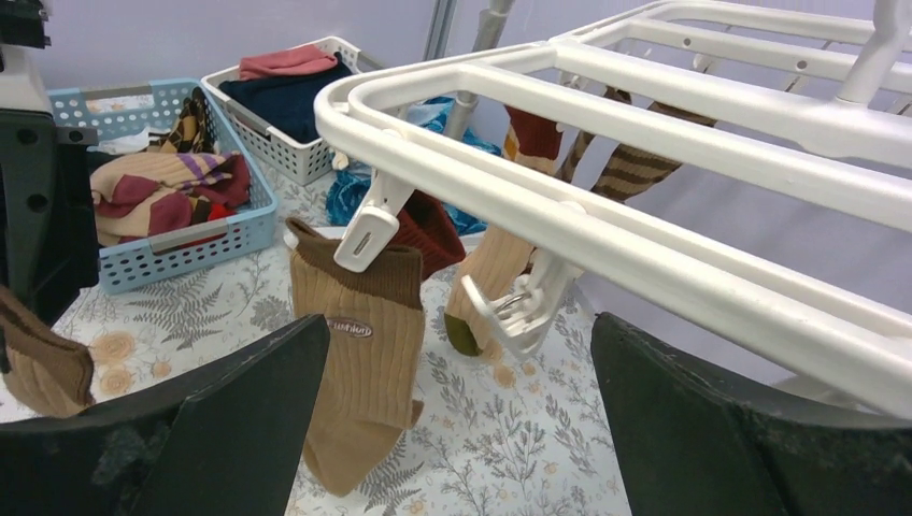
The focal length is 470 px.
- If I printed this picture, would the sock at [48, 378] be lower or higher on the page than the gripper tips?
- lower
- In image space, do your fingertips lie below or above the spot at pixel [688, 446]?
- above
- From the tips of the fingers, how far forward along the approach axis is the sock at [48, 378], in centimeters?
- 0.8cm
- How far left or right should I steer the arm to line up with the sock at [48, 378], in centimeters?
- 17.9cm left
